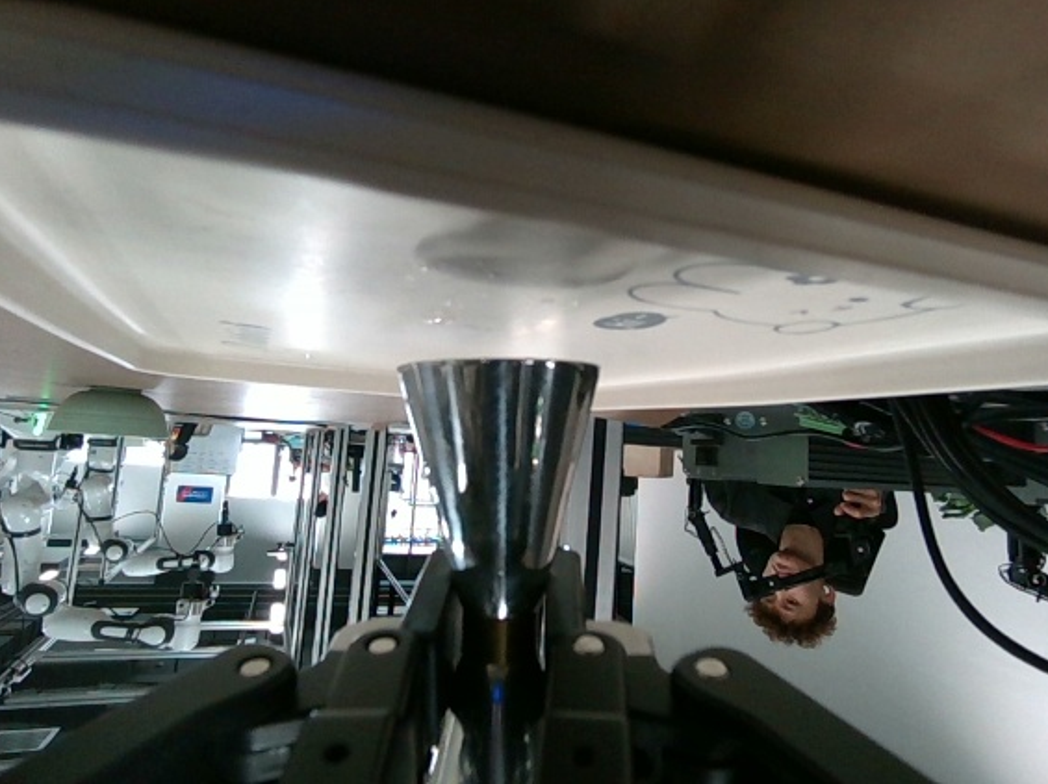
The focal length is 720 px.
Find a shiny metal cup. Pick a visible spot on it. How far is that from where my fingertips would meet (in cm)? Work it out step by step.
Where the fingertips would meet: at (502, 618), depth ≈ 16.4 cm
Shiny metal cup: at (498, 423), depth ≈ 12.7 cm
Forward = object depth - fingertip depth = 12.7 - 16.4 = -3.7 cm
Right of the fingertips ≈ 0.2 cm
Down from the fingertips ≈ -4.9 cm
Straight-line distance = √(forward² + right² + down²) = √((-3.7)² + 0.2² + (-4.9)²) = 6.1 cm
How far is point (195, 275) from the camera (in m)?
0.161
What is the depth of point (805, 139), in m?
0.085
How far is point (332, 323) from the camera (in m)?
0.219
